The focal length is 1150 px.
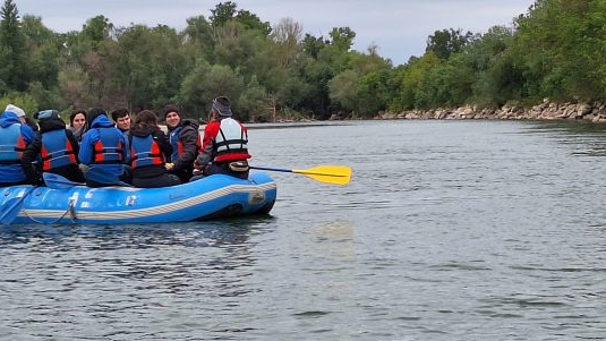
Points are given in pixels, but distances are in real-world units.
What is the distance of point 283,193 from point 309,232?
7344mm

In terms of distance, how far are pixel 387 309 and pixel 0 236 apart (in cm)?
783

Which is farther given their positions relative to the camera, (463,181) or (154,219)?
(463,181)

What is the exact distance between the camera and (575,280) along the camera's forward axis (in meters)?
11.5

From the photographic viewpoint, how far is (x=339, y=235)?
15848 millimetres

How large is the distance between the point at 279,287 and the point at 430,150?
103 ft

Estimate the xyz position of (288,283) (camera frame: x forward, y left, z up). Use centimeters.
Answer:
(1170, 15, -115)

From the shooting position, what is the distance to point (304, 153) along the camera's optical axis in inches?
1679

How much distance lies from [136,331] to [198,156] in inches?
326

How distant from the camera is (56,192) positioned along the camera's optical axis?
17.1 meters

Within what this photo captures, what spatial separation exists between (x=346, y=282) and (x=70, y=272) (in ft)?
10.4

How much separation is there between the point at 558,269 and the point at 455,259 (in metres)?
1.25

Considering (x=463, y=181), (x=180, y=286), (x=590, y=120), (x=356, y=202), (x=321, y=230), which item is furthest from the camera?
(x=590, y=120)

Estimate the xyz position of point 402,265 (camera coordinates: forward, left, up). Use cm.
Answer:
(1279, -109, -105)

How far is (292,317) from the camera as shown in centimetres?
986

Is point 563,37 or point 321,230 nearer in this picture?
point 321,230

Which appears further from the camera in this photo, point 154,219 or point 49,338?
point 154,219

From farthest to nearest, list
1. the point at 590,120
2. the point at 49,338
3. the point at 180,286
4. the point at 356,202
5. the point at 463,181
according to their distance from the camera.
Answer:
the point at 590,120 > the point at 463,181 > the point at 356,202 > the point at 180,286 > the point at 49,338

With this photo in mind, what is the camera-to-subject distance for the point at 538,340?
8791mm

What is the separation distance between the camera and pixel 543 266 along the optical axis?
12475 millimetres

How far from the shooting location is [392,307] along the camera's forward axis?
10226mm

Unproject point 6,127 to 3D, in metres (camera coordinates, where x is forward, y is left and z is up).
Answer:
(17.46, 4.57, 0.66)

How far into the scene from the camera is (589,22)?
6932cm
